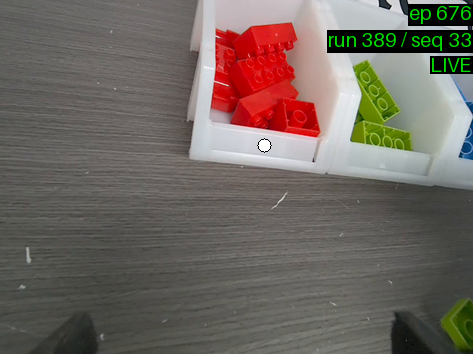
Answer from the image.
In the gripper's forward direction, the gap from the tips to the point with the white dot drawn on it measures sixteen centimetres.
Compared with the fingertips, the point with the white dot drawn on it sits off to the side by two centimetres right.
